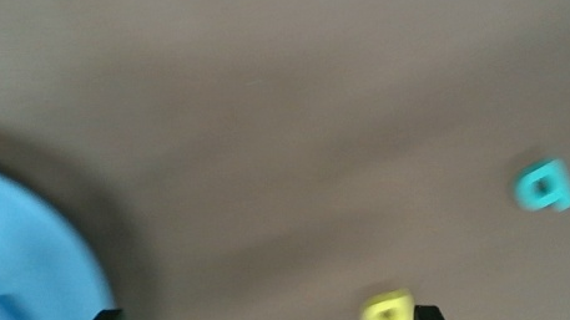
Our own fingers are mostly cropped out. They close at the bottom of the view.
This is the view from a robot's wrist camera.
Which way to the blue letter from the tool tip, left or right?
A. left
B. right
B.
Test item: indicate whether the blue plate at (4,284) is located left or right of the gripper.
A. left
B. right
A.
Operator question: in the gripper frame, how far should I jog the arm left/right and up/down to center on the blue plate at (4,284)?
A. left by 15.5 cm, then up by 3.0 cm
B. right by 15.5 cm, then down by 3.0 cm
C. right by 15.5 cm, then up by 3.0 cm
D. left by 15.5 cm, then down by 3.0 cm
D.
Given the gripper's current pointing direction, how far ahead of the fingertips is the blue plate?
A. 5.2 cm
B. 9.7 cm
B.
